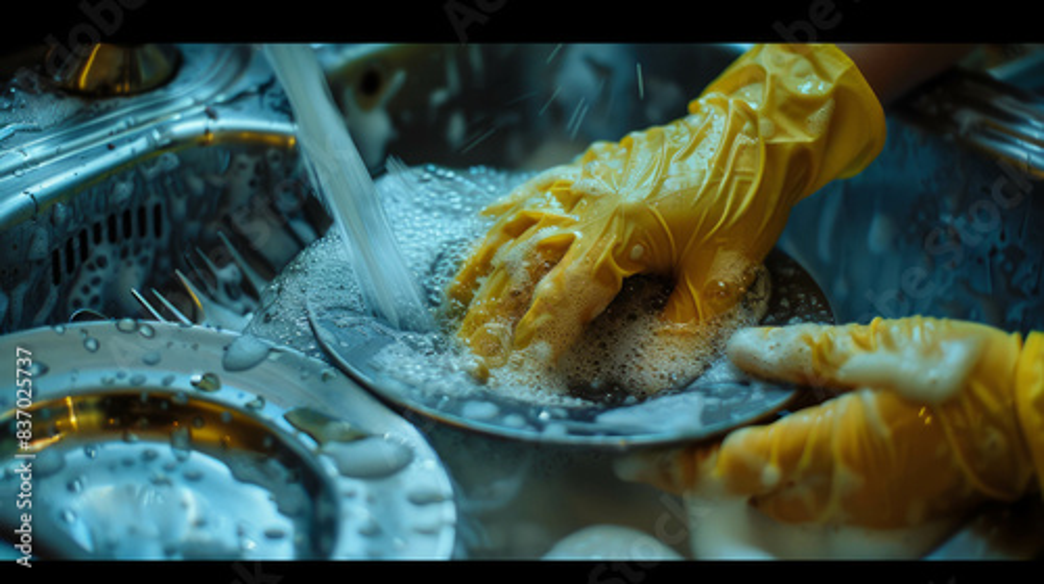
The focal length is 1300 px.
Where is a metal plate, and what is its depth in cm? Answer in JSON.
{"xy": [562, 422], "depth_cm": 57.1}
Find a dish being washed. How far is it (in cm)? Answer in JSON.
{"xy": [443, 361], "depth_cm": 61.9}
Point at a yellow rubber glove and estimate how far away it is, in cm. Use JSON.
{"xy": [669, 203], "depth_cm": 65.7}
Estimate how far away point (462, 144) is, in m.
0.849
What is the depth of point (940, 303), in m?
0.734
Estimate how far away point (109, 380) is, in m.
0.577
